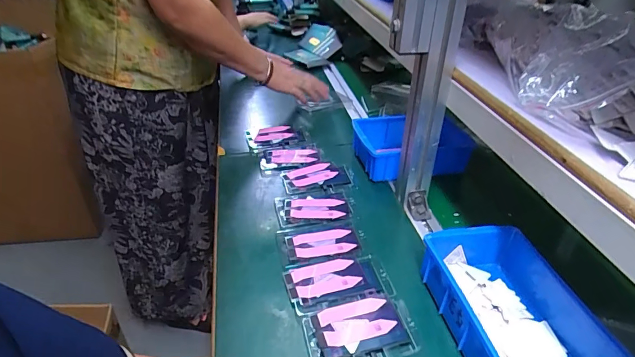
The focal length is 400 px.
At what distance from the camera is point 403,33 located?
0.499 meters

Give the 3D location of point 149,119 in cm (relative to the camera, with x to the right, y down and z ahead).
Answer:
(-35.5, -12.5, 84.2)

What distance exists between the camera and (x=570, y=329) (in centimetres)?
44.9

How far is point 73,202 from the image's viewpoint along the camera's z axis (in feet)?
4.720

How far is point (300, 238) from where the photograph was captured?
0.573m

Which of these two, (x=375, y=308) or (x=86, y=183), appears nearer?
(x=375, y=308)

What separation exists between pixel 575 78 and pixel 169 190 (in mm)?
860

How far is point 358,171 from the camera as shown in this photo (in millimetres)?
737

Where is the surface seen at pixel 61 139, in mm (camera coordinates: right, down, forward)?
(-847, -129, 1319)

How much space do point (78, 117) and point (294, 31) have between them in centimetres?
81.6

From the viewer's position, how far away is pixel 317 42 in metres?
1.267

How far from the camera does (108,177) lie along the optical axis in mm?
937

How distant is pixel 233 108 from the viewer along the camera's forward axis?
91.9cm

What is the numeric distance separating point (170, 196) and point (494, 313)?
77.6 cm

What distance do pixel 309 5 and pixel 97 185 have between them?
104.5 centimetres

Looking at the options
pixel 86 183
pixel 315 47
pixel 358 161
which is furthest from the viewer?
pixel 86 183

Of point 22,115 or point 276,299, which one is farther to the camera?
point 22,115

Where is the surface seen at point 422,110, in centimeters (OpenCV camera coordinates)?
(14.8, -9.6, 56.0)

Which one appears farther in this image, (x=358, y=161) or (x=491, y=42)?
(x=358, y=161)

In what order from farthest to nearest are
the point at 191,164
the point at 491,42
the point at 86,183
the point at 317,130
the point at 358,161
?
the point at 86,183 → the point at 191,164 → the point at 317,130 → the point at 358,161 → the point at 491,42

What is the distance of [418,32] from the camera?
49.7 centimetres

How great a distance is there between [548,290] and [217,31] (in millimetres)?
692

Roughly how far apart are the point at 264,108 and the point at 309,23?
1.839ft
